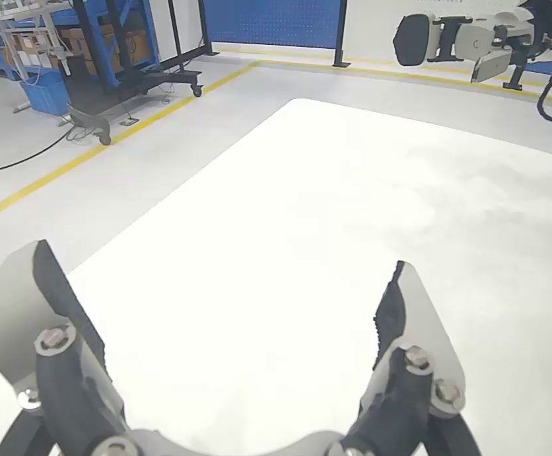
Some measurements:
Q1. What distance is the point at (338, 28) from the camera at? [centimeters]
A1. 304.1 centimeters

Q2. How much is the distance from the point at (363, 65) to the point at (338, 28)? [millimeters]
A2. 406 millimeters

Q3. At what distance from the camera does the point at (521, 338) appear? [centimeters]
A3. 35.9 centimeters

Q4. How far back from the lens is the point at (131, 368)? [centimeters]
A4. 29.6 centimeters

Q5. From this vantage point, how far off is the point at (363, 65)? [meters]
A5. 3.176 meters

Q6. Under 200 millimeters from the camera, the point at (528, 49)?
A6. No

